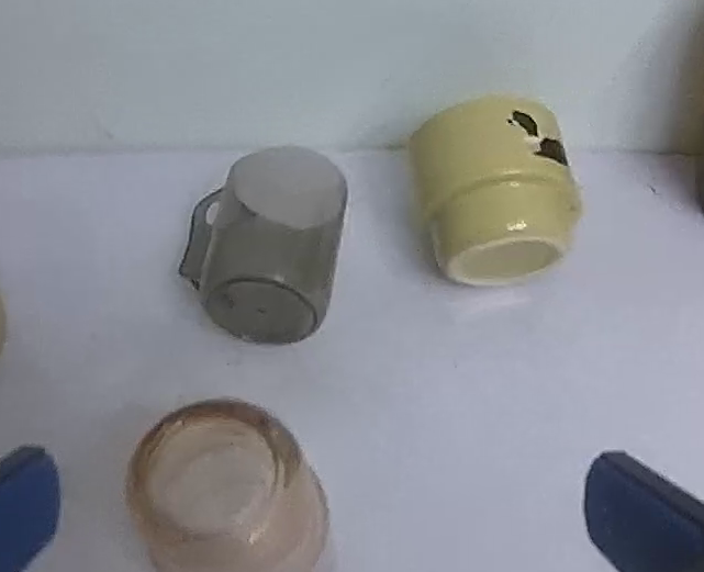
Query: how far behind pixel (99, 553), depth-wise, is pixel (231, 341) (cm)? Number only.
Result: 8.0
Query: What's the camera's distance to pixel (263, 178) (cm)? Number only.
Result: 43.8
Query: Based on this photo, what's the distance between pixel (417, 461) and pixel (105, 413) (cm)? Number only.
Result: 16.3
